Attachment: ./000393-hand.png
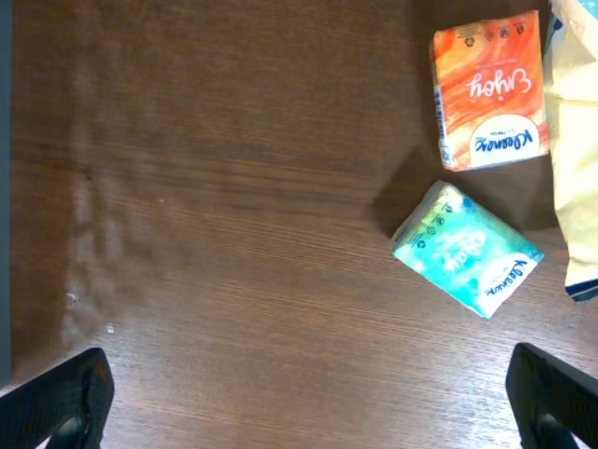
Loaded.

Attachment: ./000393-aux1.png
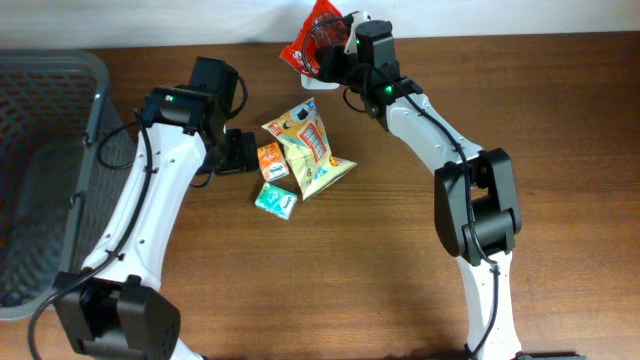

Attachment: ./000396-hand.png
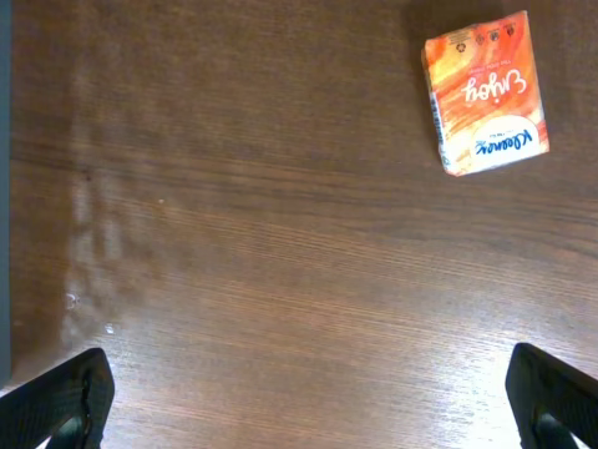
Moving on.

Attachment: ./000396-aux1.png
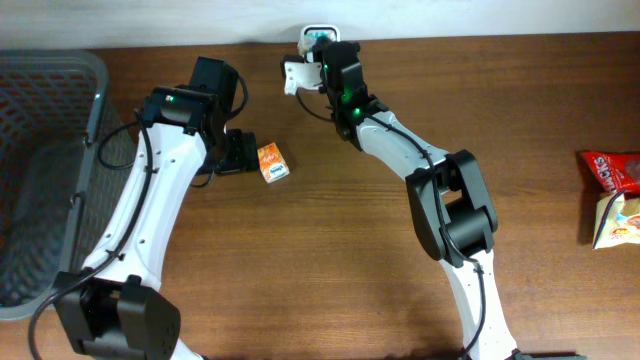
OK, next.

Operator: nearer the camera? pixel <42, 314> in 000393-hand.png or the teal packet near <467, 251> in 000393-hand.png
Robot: Between pixel <42, 314> in 000393-hand.png and the teal packet near <467, 251> in 000393-hand.png, the one that comes first in depth is the teal packet near <467, 251> in 000393-hand.png.
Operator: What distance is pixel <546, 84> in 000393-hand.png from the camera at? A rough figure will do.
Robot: The range from the camera to pixel <546, 84> in 000393-hand.png is 210 mm.
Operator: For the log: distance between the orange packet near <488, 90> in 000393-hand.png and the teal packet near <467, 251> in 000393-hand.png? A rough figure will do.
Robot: Taking depth into account, the orange packet near <488, 90> in 000393-hand.png and the teal packet near <467, 251> in 000393-hand.png are 89 mm apart.
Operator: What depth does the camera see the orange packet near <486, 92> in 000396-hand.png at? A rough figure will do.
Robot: The distance between the camera and the orange packet near <486, 92> in 000396-hand.png comes out to 211 mm.
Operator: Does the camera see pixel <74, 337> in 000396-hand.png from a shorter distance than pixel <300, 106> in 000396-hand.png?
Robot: No.
